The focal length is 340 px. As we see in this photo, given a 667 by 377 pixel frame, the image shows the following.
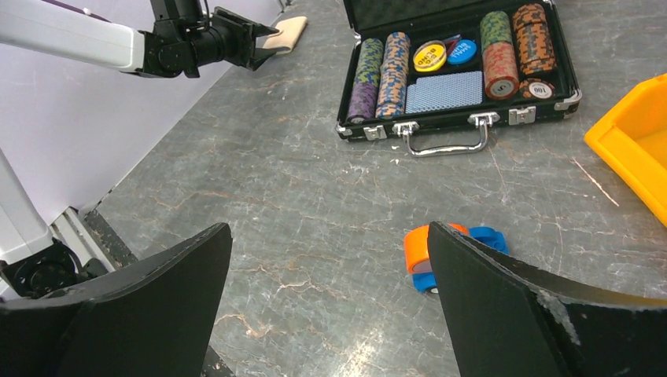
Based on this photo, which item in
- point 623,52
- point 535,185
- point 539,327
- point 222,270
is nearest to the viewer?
point 539,327

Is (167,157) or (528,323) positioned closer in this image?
(528,323)

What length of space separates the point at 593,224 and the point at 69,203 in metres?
0.903

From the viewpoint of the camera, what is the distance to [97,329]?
65mm

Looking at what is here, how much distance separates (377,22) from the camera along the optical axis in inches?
22.48

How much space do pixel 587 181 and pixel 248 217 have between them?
42.6 centimetres

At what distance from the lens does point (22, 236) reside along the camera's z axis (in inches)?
15.81

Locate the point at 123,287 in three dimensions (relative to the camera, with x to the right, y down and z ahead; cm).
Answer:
(-4.8, 2.2, 7.7)

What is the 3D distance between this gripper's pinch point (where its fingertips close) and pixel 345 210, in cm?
30.2

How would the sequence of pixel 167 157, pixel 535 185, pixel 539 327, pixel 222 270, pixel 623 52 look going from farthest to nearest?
pixel 167 157
pixel 623 52
pixel 535 185
pixel 222 270
pixel 539 327

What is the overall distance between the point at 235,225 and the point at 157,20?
1.109 feet

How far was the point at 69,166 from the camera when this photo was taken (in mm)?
691

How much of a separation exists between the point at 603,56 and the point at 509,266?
492 millimetres

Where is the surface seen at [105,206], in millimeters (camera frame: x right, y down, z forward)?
(-449, 32, 670)

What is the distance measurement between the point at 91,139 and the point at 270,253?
518 millimetres

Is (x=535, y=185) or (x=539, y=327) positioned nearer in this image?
(x=539, y=327)

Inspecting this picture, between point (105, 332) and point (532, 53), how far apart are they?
0.508 meters

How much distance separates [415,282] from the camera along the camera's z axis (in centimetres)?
34.5

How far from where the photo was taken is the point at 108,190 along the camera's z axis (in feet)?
2.493

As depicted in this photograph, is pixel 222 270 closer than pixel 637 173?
Yes

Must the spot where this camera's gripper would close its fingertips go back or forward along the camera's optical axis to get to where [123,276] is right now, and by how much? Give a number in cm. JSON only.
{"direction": "back", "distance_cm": 6.3}

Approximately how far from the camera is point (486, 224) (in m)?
0.372

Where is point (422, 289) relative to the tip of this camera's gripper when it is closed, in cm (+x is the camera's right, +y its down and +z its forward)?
(9.3, 8.3, 19.2)

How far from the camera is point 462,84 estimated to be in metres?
0.457

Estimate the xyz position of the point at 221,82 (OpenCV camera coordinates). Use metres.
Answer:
(-0.249, -0.242, 0.764)

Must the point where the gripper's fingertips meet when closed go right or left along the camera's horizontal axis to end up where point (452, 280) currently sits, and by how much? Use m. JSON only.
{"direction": "right", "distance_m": 0.044}

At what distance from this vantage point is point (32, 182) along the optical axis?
657 mm
